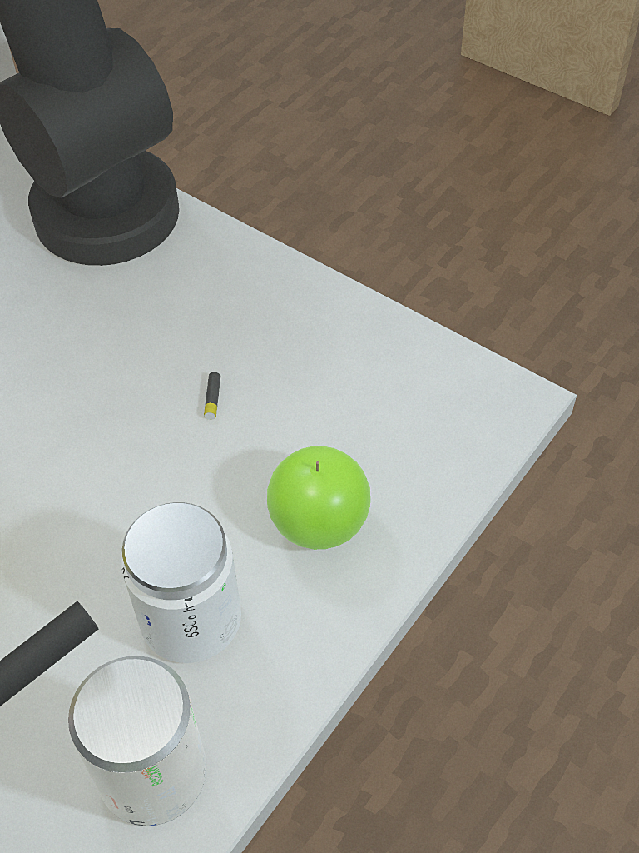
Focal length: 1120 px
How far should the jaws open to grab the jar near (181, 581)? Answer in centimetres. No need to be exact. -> Approx. 7 cm.
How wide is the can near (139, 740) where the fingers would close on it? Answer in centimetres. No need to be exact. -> Approx. 7 cm.
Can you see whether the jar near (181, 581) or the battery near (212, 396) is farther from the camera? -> The battery.
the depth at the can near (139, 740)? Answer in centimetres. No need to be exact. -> Approx. 67 cm.
